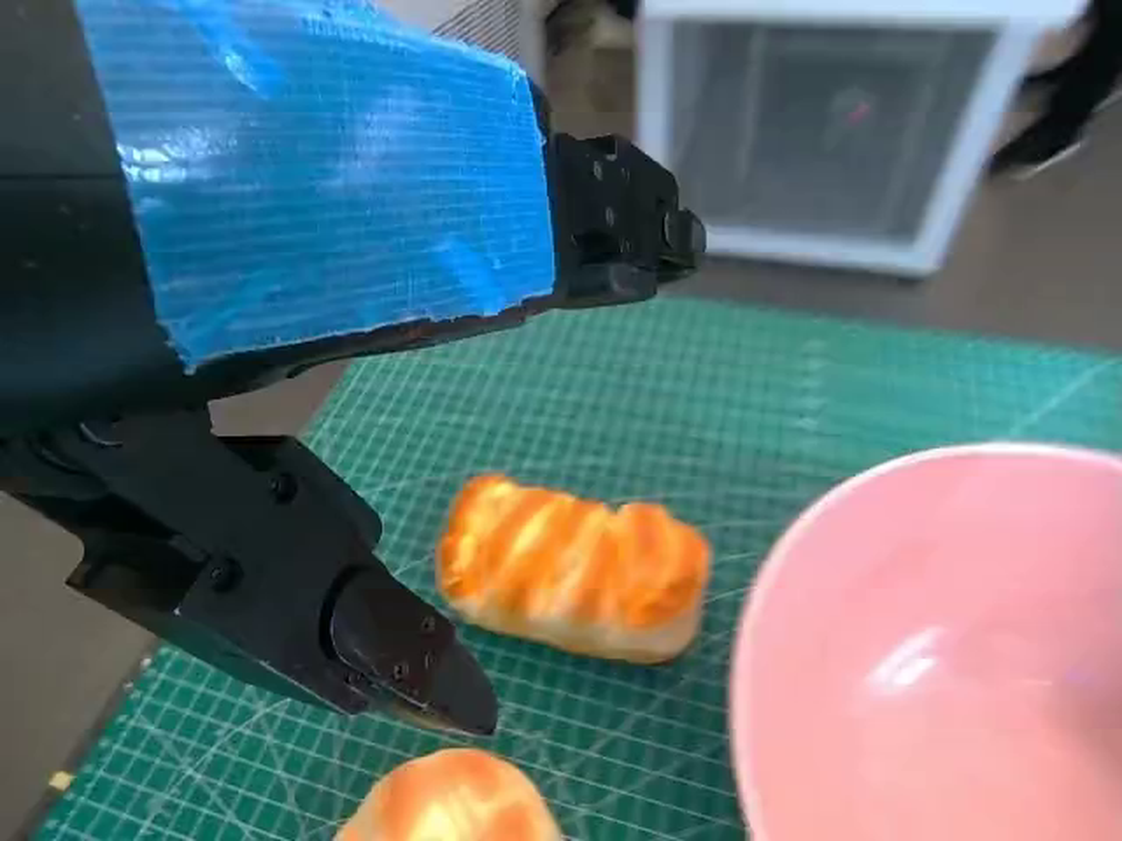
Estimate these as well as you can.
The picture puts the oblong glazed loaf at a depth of 10.4 inches.
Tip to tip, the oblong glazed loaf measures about 4.2 inches.
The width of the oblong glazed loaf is 2.3 inches.
